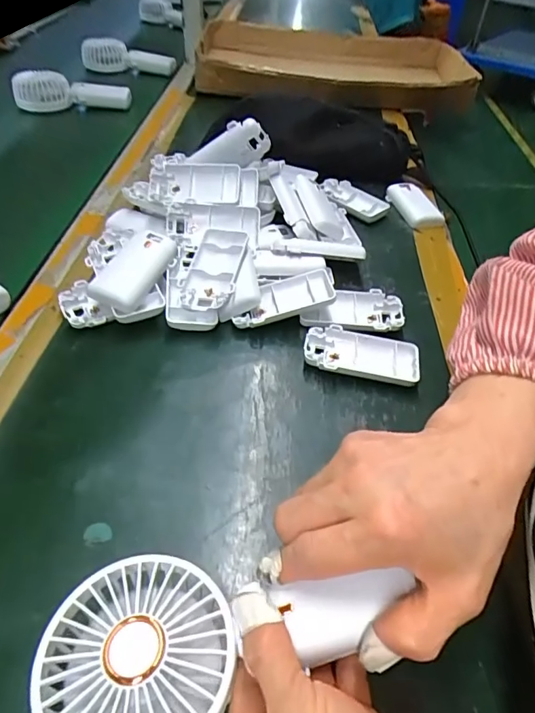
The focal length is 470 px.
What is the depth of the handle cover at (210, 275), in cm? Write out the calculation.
Edge pixels: (225, 230), (199, 311)
Actual size: about 7.7 cm
Apparent size = sqrt((225 - 199)^2 + (311 - 230)^2) = 85 px
Distance from the camera = focal length * actual size / apparent size = 470 * 7.7 / 85 = 42.6 cm
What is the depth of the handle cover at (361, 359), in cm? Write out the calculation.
Edge pixels: (304, 343), (420, 365)
Actual size: about 9.9 cm
Apparent size = sqrt((420 - 304)^2 + (365 - 343)^2) = 118 px
Distance from the camera = focal length * actual size / apparent size = 470 * 9.9 / 118 = 39.4 cm
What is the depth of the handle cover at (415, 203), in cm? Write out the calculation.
Edge pixels: (393, 184), (431, 227)
Actual size: about 7.1 cm
Apparent size = sqrt((431 - 393)^2 + (227 - 184)^2) = 57 px
Distance from the camera = focal length * actual size / apparent size = 470 * 7.1 / 57 = 58.5 cm
